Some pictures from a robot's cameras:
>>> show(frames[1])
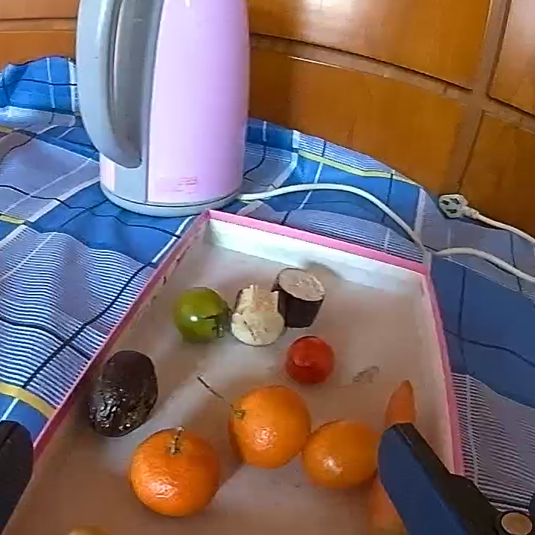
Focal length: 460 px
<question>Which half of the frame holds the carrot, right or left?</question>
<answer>right</answer>
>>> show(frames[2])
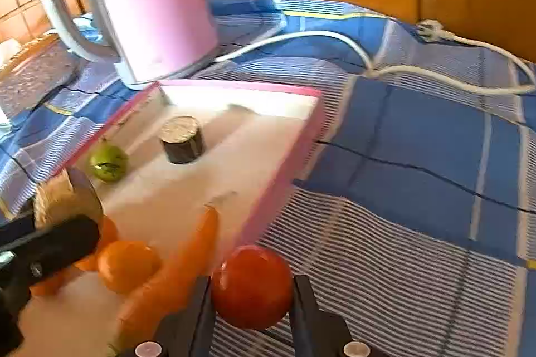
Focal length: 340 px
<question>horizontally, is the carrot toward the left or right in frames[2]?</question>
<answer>left</answer>
